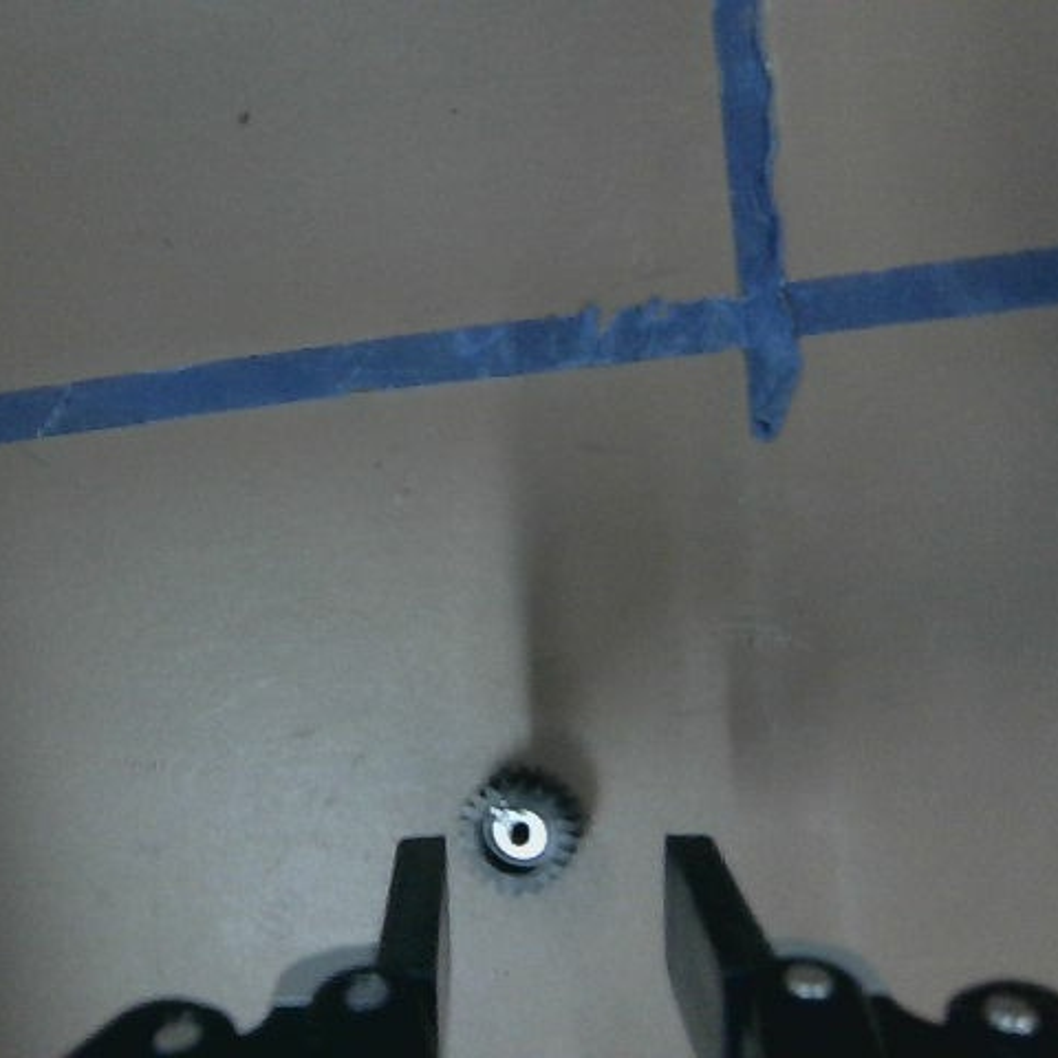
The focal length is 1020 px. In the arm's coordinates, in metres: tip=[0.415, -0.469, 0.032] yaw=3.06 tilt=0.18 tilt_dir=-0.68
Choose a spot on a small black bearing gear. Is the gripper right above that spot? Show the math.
Small black bearing gear: at (519, 832)
Spot straight below the gripper: (569, 843)
Offset right in the picture ≈ -0.009 m
Offset up in the picture ≈ 0.002 m
Picture right, in the arm's axes = (cos(yaw), sin(yaw)) = (cos(3.06), sin(3.06)) = (-0.997, 0.082)
Picture up, in the arm's axes = (-sin(yaw), cos(yaw)) = (-0.082, -0.997)
Move = offset right × picture right + offset up × picture up = -0.009 × (-0.997, 0.082) + 0.002 × (-0.082, -0.997) = (0.009, -0.003) m
Target = tip + move = (0.415, -0.469) + (0.009, -0.003) = (0.424, -0.472) m
Distance to move = √(0.009² + (-0.003)²) = 0.009 m
Lined up (within 0.02 m)? 0.009 < 0.02, so yes
